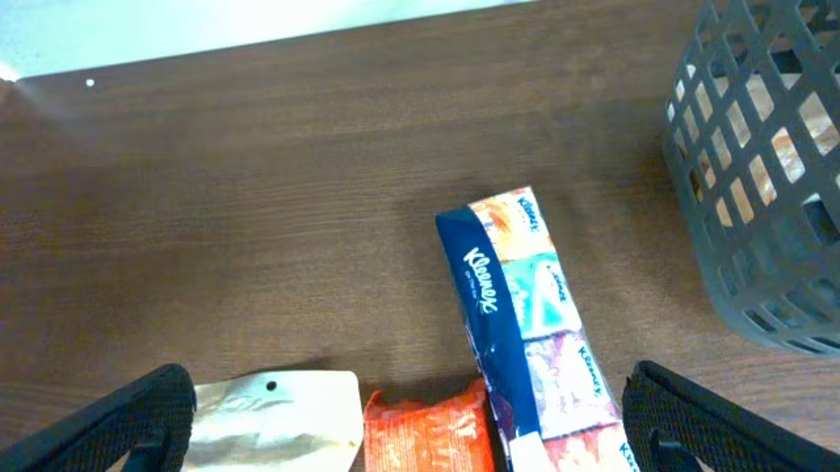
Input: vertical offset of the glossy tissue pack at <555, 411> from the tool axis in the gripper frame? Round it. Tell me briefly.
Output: Just 12 cm down.
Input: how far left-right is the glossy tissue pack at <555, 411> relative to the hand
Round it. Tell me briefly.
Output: Something like 8 cm to the right.
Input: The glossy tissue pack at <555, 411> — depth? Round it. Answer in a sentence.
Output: The glossy tissue pack at <555, 411> sits about 24 cm away.
